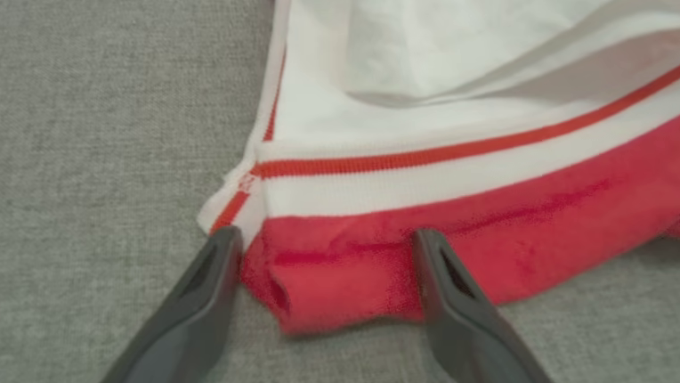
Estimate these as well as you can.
Depth reading at the spot at (526, 64)? (Unit: centimeters) No need to be exact. Tell me briefly. Close to 11 cm.
Which is further off, the spot at (560, 18) or the spot at (93, 54)? Answer in a sentence. That's the spot at (93, 54).
The spot at (571, 103) or the spot at (0, 355), farther from camera? Answer in a sentence. It's the spot at (571, 103).
Report the depth value at the spot at (371, 377). (Unit: centimeters) No need to be exact. Answer in a sentence. It's about 9 cm away.
Let me know the depth of the spot at (571, 266). (Unit: centimeters) No need to be exact. Answer in a sentence. The spot at (571, 266) sits about 11 cm away.
Next, the distance between the spot at (93, 54) and the spot at (560, 18). (Unit: centimeters) No need to be exact. Tell me briefly. roughly 13 cm
